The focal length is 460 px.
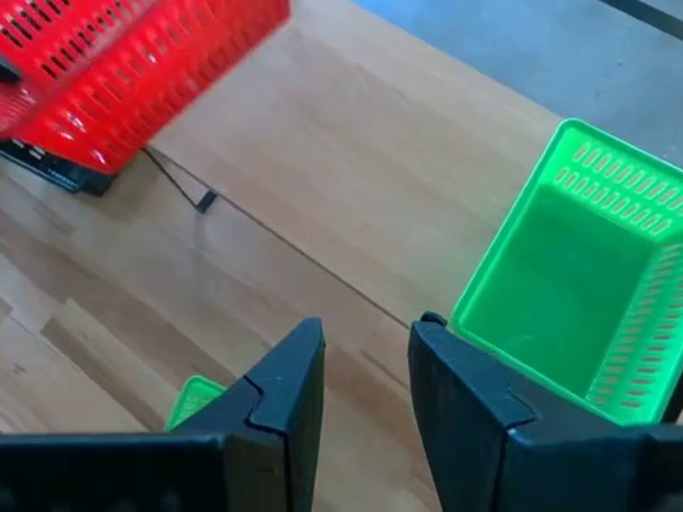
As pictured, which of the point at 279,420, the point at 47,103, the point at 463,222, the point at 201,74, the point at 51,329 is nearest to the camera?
the point at 279,420

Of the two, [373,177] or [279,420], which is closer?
[279,420]

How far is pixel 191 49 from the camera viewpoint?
22.4 cm

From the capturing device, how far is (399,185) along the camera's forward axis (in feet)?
1.113

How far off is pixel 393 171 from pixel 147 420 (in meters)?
0.324

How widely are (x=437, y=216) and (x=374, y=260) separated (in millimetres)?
56

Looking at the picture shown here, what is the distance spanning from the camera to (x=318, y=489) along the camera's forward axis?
1.351 feet

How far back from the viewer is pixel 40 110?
194mm

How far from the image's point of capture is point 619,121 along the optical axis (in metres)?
1.551

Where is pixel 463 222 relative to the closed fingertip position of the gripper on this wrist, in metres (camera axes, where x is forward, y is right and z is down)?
(0.221, 0.079, -0.043)

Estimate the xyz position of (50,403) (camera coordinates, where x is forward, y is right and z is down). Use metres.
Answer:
(0.431, -0.282, 0.143)

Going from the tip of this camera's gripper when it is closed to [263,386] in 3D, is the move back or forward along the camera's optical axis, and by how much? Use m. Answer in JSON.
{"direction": "back", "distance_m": 0.040}

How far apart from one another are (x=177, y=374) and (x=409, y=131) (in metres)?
0.311

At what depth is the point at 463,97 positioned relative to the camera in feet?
1.186

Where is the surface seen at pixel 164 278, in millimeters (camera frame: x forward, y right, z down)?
(470, -184, 23)

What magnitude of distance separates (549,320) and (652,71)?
173.9 centimetres

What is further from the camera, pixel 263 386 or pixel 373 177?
pixel 373 177

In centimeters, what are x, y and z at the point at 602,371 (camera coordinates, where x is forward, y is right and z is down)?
(29.1, 16.2, 7.2)

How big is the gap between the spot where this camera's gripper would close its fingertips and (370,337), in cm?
35.0

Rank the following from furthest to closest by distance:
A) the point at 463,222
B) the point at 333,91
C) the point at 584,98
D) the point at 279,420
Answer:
the point at 584,98
the point at 333,91
the point at 463,222
the point at 279,420

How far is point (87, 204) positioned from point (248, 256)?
7.59 inches

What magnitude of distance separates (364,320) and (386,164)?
17.5 centimetres

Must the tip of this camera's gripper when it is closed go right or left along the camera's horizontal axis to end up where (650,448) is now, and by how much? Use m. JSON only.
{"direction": "right", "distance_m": 0.020}

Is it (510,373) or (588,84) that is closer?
(510,373)

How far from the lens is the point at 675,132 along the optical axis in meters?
1.538

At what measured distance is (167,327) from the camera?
0.455 m

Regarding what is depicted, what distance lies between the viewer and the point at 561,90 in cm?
158.9
